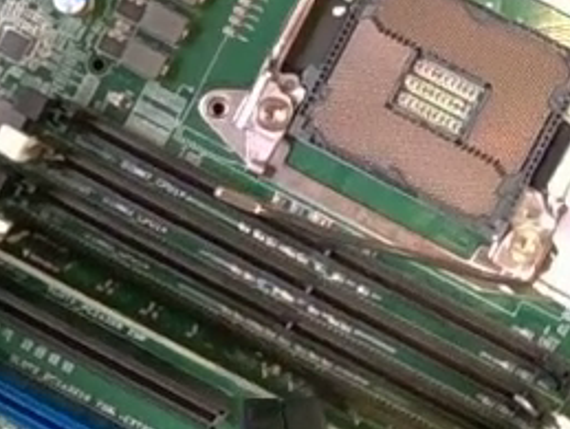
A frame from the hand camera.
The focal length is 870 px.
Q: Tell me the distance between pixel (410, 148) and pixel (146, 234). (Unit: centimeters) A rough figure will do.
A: 7 cm
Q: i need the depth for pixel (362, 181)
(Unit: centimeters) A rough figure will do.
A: 22 cm
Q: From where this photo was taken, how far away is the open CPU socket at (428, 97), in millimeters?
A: 219 mm
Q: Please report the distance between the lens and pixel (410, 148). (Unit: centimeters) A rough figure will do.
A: 22 cm
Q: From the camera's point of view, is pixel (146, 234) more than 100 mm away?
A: Yes
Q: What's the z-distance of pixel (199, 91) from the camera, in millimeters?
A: 217 mm
